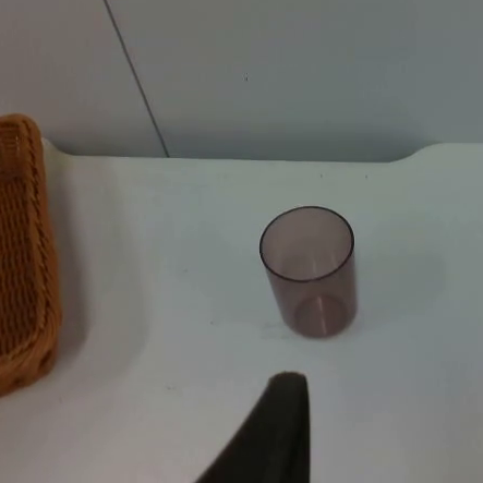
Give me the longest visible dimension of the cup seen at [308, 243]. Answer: 10.8cm
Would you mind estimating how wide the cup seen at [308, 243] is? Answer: 6.3cm
